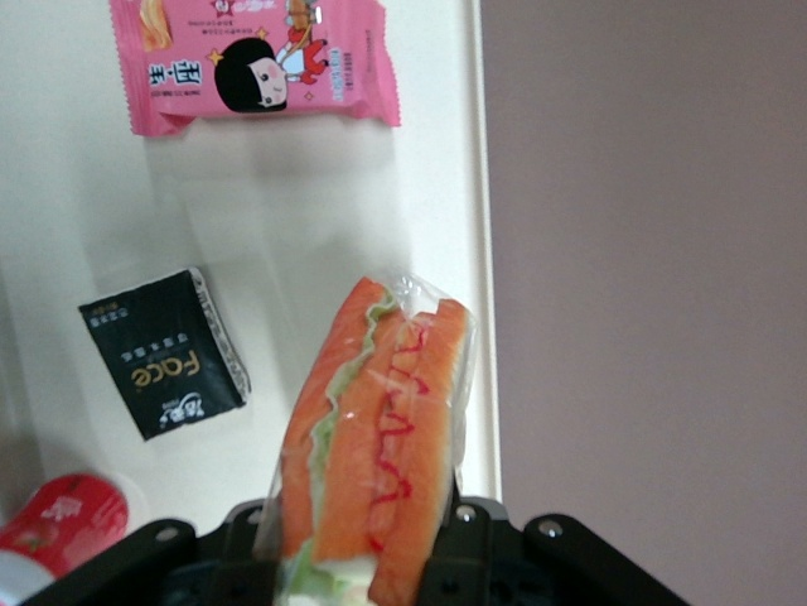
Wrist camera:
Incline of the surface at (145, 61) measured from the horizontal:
14°
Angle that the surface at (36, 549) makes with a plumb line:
7°
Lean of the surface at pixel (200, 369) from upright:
83°
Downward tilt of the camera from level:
79°
